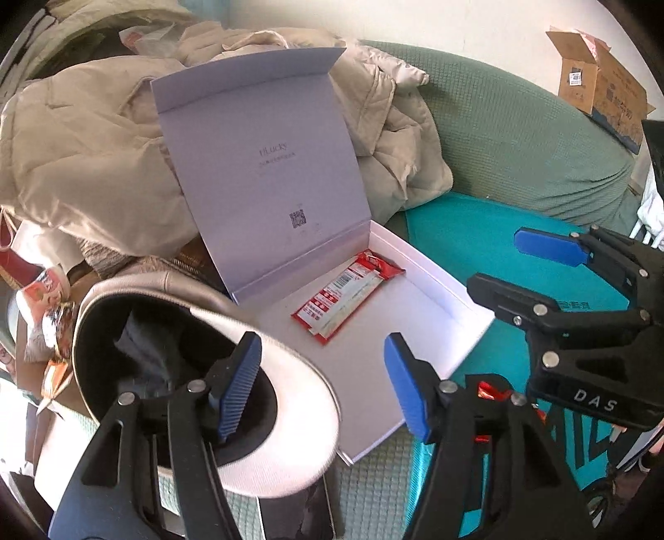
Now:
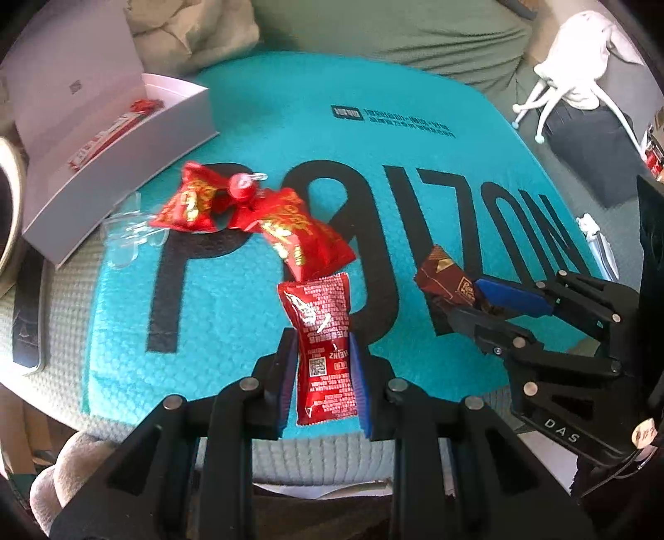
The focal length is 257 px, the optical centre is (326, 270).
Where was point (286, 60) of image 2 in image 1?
[474, 214]
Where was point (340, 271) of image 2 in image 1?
hidden
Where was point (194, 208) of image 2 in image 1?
hidden
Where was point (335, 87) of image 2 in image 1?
[528, 268]
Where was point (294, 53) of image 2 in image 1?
[472, 199]
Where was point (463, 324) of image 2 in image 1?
moved
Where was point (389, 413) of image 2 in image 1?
on the gripper
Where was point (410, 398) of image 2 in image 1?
on the gripper
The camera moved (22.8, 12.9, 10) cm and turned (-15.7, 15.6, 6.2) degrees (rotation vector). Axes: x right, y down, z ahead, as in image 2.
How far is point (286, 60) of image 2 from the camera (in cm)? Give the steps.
Same point in image 1: (474, 214)
Lens distortion: too large to triangulate
Depth: about 35.5 cm
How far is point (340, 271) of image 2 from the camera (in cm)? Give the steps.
Same point in image 1: hidden, so can't triangulate
Depth: about 17.4 cm
